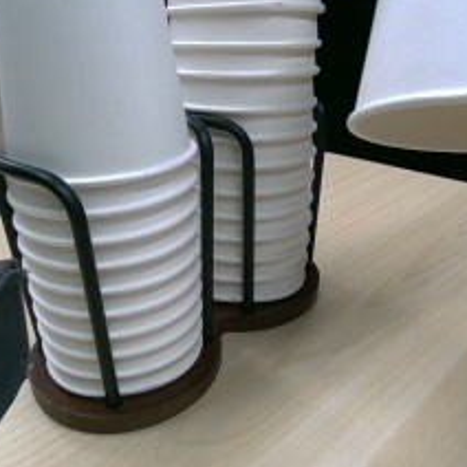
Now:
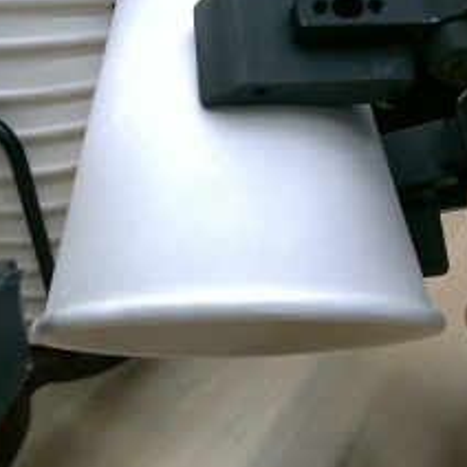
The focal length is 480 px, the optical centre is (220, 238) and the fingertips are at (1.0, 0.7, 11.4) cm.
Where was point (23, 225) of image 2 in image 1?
[240, 207]
